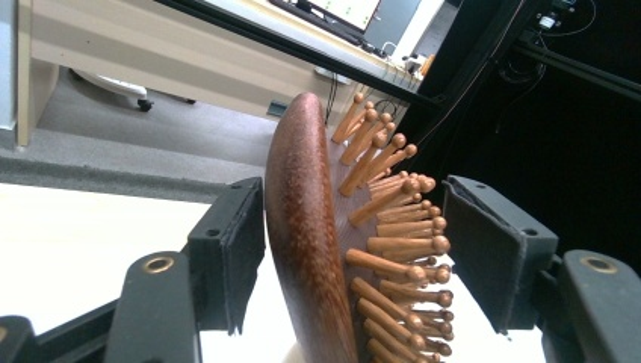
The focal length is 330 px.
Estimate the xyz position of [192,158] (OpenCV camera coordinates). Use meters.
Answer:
(-0.584, -0.107, 1.487)

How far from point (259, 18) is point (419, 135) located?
29.57 inches

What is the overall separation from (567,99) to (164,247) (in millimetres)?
1320

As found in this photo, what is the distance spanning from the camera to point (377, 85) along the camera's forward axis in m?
1.15

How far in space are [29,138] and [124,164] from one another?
29.9cm

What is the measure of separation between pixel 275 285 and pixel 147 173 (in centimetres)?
116.9

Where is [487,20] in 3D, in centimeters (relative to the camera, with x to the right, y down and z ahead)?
(58.9, -57.1, 115.3)

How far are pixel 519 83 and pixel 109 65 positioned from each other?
1.47m

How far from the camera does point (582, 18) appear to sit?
110.0 centimetres

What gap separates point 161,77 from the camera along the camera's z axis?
1.17 meters

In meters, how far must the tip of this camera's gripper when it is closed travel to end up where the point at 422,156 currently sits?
1.32

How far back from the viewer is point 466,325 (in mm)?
379

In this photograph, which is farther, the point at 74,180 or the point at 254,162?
the point at 254,162

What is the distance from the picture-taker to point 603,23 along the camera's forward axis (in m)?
1.05

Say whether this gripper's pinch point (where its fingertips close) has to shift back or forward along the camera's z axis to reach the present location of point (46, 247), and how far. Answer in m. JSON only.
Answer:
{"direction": "forward", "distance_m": 0.125}

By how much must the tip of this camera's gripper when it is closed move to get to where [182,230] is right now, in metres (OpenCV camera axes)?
(-0.145, 0.040, 0.206)

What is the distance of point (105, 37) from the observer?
103.1cm

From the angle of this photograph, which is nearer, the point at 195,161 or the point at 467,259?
the point at 467,259

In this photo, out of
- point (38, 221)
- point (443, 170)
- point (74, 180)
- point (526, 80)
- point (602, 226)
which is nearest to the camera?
point (38, 221)

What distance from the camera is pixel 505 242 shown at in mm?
75

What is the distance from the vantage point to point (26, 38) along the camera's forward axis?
95.9cm

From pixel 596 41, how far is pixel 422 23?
348.1 centimetres

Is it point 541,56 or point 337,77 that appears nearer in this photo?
point 541,56

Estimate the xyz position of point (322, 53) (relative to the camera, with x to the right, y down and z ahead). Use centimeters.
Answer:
(0.4, -39.1, 100.2)

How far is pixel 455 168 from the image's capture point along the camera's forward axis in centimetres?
146.7

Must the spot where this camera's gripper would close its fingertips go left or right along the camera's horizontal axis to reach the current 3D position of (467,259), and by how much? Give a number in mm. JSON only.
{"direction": "right", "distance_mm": 31}

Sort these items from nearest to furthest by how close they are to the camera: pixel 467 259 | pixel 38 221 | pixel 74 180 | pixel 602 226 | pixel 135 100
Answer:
1. pixel 467 259
2. pixel 38 221
3. pixel 602 226
4. pixel 74 180
5. pixel 135 100
